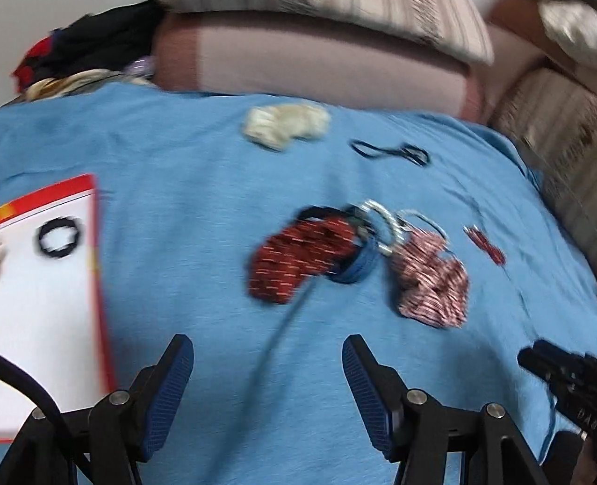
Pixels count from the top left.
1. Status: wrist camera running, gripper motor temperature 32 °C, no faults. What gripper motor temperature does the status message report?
32 °C
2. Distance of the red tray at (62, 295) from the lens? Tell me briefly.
Somewhere near 7.3 inches.
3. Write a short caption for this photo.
Hair ties scattered on blue fabric
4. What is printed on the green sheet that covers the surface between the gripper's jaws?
The sheet is blue, and looks plain
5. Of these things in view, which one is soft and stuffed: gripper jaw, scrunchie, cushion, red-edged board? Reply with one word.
Cushion
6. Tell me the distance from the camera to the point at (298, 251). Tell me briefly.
9.3 inches, roughly.
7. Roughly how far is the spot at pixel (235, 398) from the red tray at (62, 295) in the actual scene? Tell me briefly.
~6.9 inches
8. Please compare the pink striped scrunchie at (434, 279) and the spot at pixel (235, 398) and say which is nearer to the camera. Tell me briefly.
Pretty sure it's the spot at pixel (235, 398).
